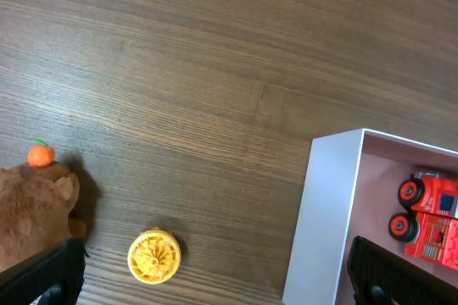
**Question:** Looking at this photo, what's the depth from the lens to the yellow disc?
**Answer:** 26.7 centimetres

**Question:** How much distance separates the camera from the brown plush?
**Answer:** 20.0 centimetres

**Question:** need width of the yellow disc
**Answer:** 5.3 centimetres

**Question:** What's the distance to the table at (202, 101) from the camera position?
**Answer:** 31.2 centimetres

